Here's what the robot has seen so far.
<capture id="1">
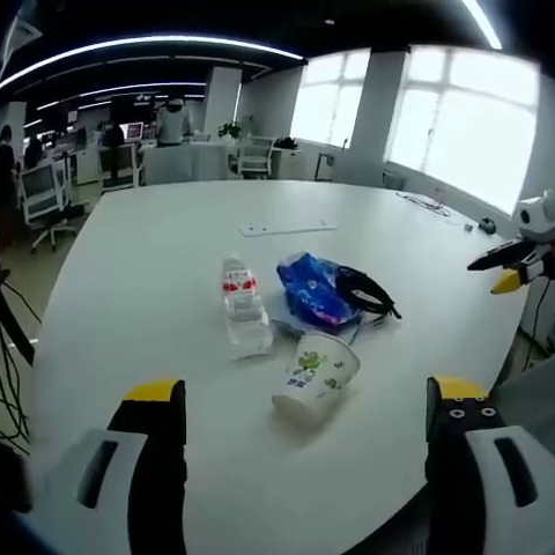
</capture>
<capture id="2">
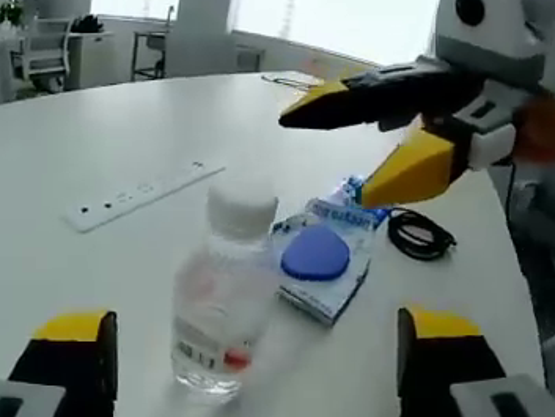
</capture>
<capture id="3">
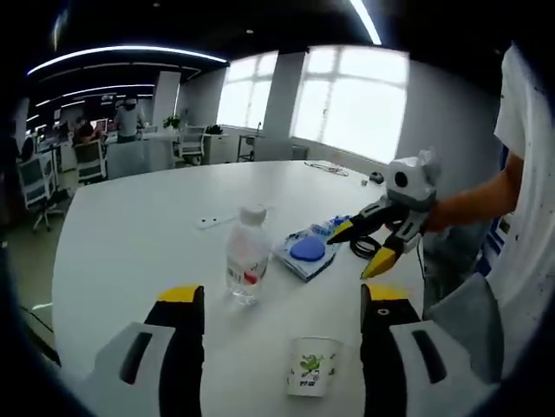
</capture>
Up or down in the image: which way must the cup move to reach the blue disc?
up
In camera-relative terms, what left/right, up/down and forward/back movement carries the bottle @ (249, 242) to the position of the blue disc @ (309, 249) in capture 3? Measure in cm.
right by 10.8, down by 6.1 and forward by 21.5
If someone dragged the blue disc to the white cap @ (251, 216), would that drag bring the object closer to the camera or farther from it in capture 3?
closer
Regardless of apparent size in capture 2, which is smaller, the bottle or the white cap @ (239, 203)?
white cap
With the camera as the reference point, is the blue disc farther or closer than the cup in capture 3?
farther
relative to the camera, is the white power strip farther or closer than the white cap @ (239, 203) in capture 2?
farther
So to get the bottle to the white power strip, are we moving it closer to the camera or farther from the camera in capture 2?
farther
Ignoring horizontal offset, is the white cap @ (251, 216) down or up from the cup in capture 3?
up
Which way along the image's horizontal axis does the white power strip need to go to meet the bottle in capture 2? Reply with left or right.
right
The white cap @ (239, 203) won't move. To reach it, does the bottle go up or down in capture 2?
up
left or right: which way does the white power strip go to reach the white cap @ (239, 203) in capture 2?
right
